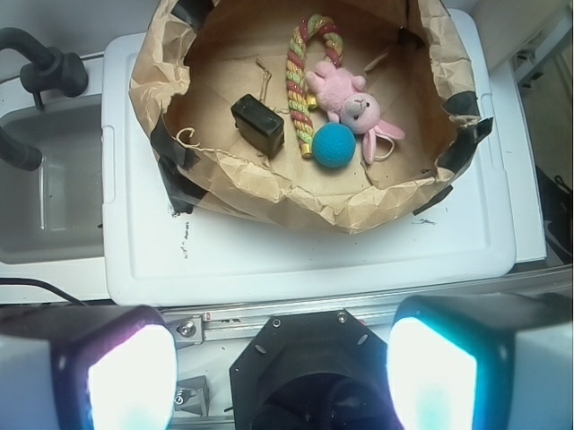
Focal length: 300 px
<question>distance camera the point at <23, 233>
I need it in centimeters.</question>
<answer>Depth: 34.4cm.</answer>
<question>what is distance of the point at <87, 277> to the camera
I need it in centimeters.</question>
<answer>Roughly 30.3cm from the viewpoint.</answer>
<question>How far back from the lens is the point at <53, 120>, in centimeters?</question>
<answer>34.2cm or so.</answer>
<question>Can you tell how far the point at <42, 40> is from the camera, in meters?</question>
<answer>The depth is 0.300m.</answer>
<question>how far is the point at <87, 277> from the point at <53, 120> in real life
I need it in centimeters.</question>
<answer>Close to 20.0cm.</answer>
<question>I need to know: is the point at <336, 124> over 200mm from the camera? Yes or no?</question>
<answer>Yes.</answer>
